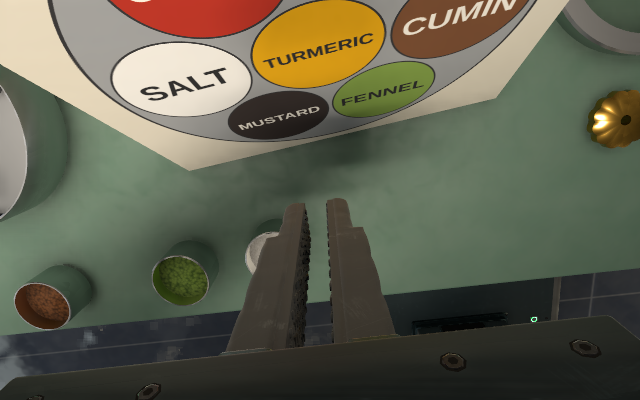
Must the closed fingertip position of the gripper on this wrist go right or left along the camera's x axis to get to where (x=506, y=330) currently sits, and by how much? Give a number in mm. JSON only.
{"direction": "right", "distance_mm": 39}

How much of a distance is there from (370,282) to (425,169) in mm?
265

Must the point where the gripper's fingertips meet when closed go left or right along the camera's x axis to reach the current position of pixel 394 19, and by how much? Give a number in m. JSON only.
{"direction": "right", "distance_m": 0.042}

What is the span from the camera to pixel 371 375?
0.067m

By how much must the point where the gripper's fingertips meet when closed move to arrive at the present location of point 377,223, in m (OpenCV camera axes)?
(0.061, 0.013, 0.170)

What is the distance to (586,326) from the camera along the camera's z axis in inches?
2.80

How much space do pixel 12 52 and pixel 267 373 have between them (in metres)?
0.193

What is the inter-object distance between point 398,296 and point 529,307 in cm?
35.4

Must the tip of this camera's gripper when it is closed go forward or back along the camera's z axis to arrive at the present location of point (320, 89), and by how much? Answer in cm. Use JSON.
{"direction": "forward", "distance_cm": 4.6}

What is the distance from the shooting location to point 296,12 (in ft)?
0.583

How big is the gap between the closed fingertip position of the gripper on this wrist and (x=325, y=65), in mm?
99

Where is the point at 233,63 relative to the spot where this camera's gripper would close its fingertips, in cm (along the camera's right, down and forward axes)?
(-4.9, -9.0, -0.1)

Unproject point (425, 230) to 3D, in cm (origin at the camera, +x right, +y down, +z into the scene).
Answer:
(11.1, 3.2, 38.0)

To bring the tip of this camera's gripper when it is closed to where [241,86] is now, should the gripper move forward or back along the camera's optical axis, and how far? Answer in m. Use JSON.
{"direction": "forward", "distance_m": 0.023}

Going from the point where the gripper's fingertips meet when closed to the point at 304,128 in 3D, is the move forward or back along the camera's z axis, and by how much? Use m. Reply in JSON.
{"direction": "forward", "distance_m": 0.105}

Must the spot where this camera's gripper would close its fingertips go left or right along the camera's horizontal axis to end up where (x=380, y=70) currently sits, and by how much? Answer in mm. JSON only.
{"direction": "right", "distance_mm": 42}

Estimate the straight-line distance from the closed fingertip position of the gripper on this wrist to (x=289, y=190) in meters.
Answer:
0.164

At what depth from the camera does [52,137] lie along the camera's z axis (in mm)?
331

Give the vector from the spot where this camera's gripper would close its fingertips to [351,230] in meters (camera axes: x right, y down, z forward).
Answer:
(0.015, 0.002, -0.051)

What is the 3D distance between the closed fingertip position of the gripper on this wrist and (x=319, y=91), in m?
0.102
